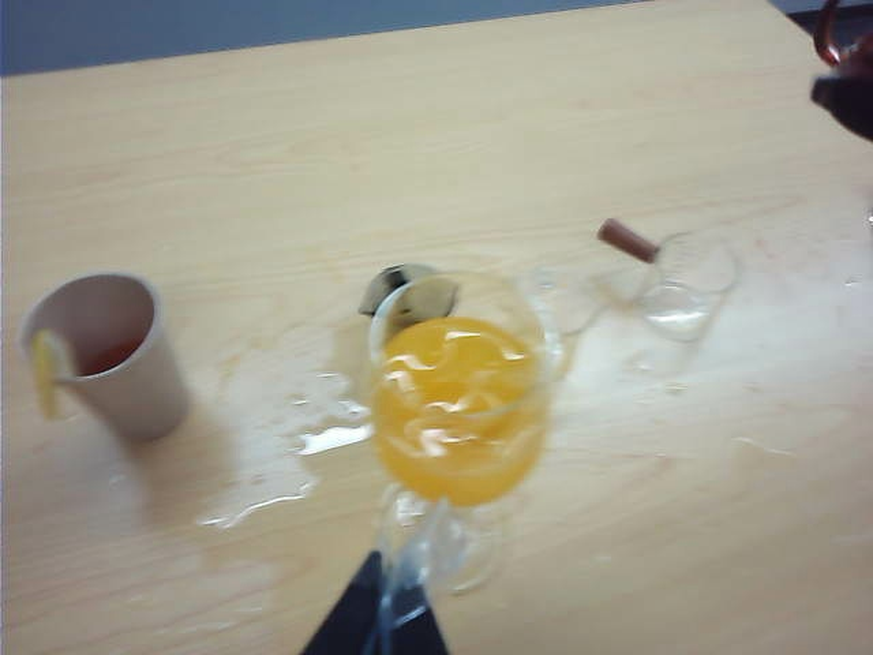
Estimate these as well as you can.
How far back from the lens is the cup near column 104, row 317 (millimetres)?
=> 386 mm
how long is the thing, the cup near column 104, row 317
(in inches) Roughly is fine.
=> 4 in
